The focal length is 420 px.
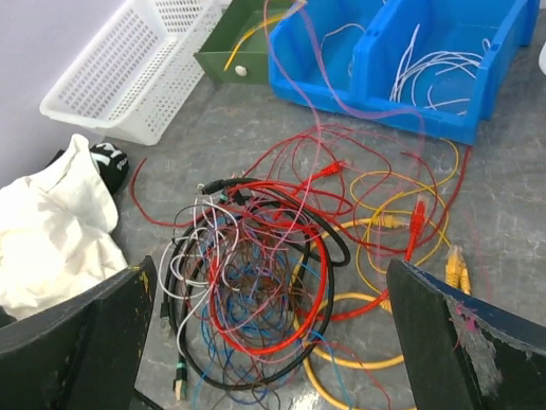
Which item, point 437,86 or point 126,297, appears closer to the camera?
point 126,297

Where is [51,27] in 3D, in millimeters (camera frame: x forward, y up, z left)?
(767, 328, 410)

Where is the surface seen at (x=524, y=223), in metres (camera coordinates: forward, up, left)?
(0.445, -0.020, -0.275)

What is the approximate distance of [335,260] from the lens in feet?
1.64

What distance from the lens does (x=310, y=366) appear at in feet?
1.46

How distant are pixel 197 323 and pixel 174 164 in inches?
11.35

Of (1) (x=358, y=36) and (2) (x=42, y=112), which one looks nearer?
(1) (x=358, y=36)

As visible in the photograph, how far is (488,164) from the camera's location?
1.624ft

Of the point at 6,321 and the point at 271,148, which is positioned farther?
the point at 271,148

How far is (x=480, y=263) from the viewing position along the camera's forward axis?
440mm

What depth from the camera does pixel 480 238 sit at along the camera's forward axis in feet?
1.49

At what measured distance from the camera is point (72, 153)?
28.56 inches

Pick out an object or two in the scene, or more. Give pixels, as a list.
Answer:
- cables (268,265)

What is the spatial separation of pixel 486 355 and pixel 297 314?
0.41m

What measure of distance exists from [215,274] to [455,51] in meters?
0.47

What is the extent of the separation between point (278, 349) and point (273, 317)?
54 millimetres

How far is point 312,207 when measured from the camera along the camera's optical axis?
55.6 centimetres

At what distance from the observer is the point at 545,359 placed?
6.3 centimetres
